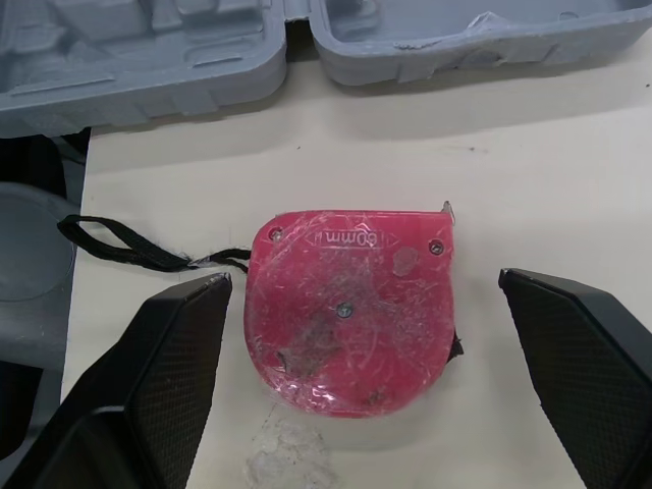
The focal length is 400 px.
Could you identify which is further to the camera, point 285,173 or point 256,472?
point 285,173

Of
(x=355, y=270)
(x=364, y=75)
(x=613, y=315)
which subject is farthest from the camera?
(x=364, y=75)

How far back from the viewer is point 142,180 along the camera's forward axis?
0.458ft

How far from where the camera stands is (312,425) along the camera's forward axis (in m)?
0.113

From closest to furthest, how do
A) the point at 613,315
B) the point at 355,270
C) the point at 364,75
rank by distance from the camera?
the point at 613,315, the point at 355,270, the point at 364,75

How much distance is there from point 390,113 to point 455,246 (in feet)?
0.174

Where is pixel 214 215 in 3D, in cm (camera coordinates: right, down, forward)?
(-3.8, -1.0, 13.4)

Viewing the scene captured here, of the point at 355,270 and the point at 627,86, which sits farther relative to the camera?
the point at 627,86

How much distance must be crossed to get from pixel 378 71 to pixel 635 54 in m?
0.098

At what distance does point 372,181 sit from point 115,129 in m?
0.096

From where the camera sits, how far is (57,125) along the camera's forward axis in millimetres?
135

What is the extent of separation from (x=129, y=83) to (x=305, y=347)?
0.098 meters

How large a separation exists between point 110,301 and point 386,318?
0.088 m

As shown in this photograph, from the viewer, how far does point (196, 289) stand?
0.082m

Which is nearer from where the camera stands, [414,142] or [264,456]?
[264,456]

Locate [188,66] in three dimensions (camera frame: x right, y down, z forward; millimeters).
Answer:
(-45, -57, 127)

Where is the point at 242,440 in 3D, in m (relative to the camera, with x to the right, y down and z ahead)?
(-0.025, 0.056, 0.113)

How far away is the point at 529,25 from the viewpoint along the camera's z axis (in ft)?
0.400

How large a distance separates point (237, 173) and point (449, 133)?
7.5 cm

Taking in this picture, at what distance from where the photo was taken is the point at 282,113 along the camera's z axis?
14.5cm

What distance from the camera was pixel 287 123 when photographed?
0.471 ft

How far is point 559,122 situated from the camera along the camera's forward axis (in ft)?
0.459

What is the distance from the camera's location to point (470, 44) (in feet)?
0.410
